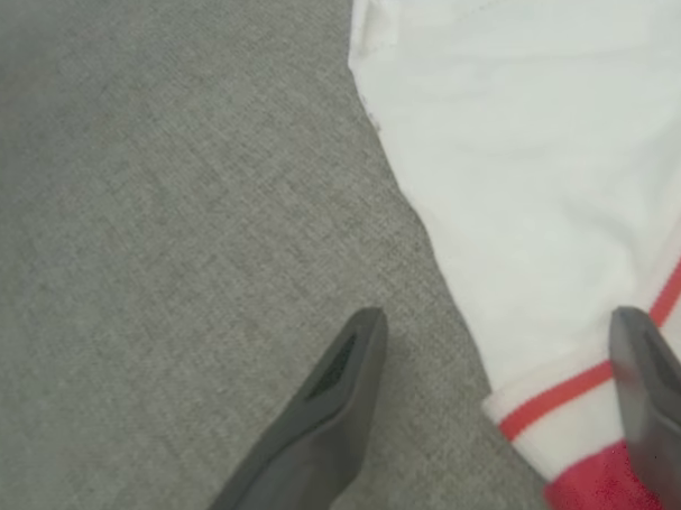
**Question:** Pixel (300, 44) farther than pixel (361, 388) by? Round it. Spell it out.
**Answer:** Eight centimetres

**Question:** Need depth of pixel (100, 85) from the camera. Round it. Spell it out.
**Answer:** Twenty centimetres

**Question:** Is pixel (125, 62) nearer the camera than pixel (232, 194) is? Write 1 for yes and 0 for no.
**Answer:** 0

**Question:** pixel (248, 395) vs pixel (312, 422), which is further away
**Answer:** Pixel (248, 395)

